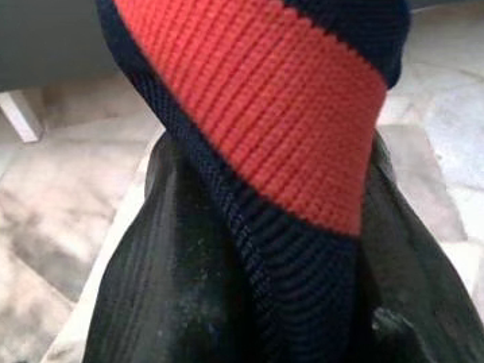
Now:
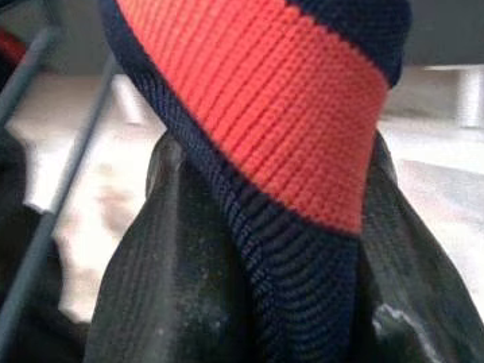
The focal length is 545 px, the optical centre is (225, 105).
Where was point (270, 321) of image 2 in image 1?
on the gripper
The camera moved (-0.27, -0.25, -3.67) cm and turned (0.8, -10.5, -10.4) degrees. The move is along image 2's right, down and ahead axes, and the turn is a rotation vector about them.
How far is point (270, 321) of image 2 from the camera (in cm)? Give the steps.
Same point in image 1: it moves with the camera, so can't triangulate
Estimated depth ~ 5.8 cm
